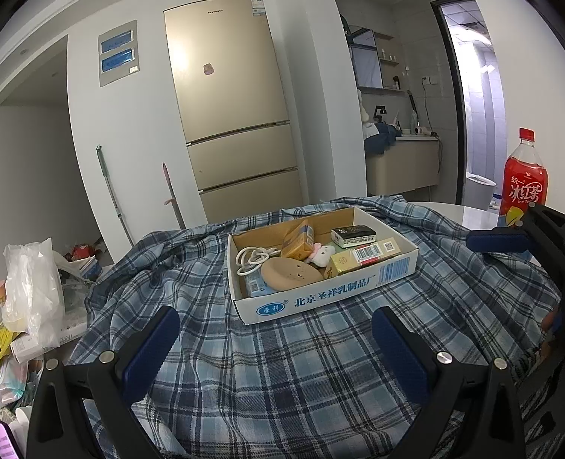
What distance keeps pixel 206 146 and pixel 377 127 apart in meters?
1.07

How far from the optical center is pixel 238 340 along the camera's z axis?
22.4cm

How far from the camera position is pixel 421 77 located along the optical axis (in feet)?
4.90

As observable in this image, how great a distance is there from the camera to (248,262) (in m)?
0.30

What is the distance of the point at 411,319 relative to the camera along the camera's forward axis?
0.687 feet

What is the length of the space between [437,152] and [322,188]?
1.04 m

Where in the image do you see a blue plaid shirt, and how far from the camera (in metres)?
[276, 363], 0.196 metres

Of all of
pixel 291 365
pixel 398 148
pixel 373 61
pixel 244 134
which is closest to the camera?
pixel 291 365

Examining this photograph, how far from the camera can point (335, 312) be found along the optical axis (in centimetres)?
24.9

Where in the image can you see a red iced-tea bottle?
(522, 179)

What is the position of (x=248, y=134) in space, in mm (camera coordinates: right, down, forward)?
(-161, -463, 1049)

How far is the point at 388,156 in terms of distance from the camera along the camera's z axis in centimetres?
136.3

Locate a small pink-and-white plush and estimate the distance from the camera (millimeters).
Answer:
(322, 252), 325 millimeters

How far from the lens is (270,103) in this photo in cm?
102.0

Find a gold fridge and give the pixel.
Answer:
[235, 107]

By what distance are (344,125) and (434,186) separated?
48.28 inches

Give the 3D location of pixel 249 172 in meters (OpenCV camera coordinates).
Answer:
(-0.161, -0.285, 1.121)

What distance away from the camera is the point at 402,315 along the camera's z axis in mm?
220

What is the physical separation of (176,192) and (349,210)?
141.8 centimetres

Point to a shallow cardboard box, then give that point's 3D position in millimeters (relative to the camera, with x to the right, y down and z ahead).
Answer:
[324, 295], at (48, 74, 250)

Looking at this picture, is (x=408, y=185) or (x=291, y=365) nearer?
(x=291, y=365)

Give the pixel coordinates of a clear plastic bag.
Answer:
[31, 288]

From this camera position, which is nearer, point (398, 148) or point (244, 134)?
point (244, 134)
